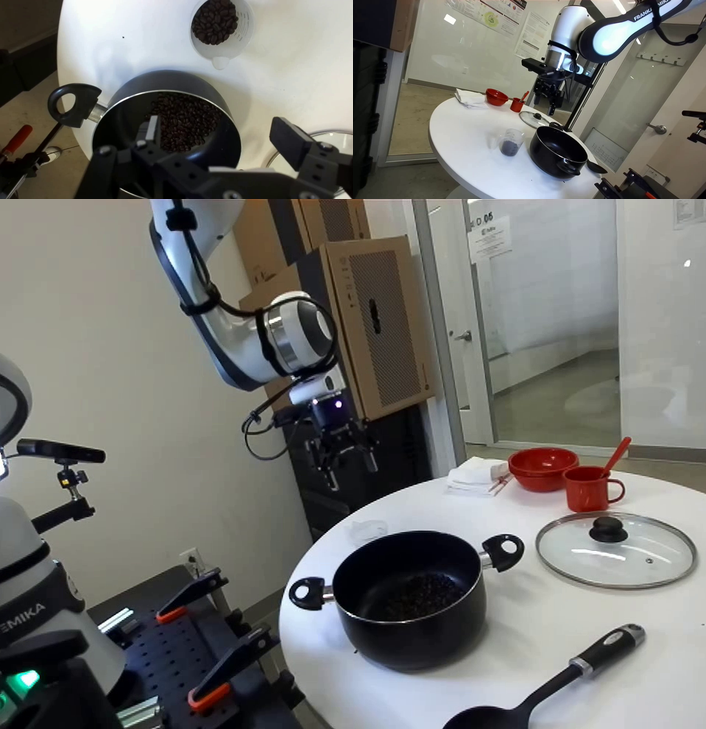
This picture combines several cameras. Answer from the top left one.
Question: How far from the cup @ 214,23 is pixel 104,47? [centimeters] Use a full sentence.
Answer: The 3D distance between pixel 104,47 and the cup @ 214,23 comes to 18.7cm.

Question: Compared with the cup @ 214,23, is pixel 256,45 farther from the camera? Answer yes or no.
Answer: Yes.

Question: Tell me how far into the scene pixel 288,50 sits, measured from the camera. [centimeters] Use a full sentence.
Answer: Pixel 288,50 lies at roughly 35.6cm from the camera.

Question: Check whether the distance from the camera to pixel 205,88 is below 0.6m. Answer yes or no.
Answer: Yes.

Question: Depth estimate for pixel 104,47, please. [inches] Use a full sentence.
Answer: From the lens, pixel 104,47 is about 13.7in away.

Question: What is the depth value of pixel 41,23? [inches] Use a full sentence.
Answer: The range from the camera to pixel 41,23 is 40.9in.

